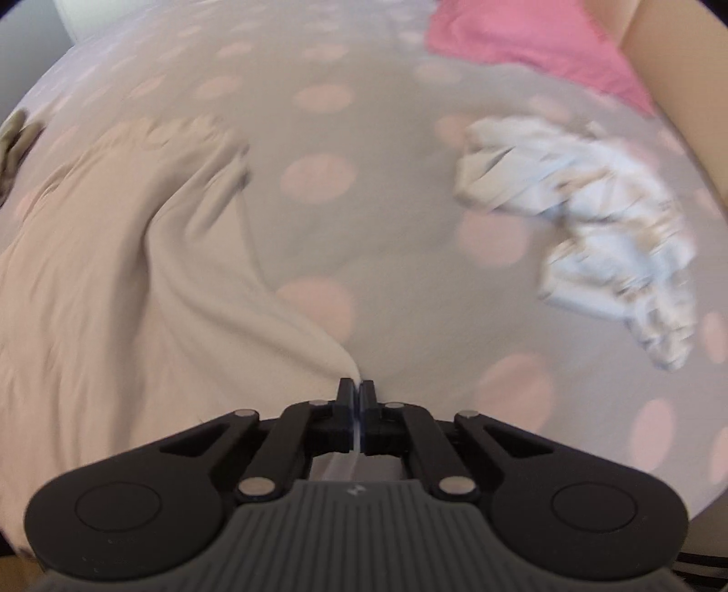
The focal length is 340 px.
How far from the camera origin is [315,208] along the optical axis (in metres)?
0.308

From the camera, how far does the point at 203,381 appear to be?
24.3 centimetres

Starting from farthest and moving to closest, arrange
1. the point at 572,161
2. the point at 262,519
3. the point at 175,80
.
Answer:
the point at 175,80 > the point at 572,161 > the point at 262,519

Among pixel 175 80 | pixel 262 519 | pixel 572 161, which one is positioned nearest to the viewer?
pixel 262 519

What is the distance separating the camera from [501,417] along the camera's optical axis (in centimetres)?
23.7

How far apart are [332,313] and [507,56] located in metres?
0.563

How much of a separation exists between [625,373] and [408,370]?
0.215m

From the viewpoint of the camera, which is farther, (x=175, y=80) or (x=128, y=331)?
(x=175, y=80)

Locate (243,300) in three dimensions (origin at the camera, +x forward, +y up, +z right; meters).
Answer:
(0.266, 0.005, -0.094)

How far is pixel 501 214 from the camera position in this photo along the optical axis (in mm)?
309

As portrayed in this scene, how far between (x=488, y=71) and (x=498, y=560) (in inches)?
23.82

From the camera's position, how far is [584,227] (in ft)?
0.864

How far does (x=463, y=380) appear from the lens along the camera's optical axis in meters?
0.249

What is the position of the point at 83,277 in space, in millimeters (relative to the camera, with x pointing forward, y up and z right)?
(279, 32, -299)

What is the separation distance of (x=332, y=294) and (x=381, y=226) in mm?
79

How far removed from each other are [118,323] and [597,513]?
34.6 cm

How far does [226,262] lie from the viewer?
0.285m

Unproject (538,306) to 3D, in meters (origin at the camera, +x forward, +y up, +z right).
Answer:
(0.272, 0.001, 0.158)

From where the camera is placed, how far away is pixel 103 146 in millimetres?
367

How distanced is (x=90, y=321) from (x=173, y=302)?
106mm

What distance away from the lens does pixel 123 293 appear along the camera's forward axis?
0.272 meters

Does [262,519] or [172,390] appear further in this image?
[172,390]

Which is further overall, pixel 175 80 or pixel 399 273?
pixel 175 80
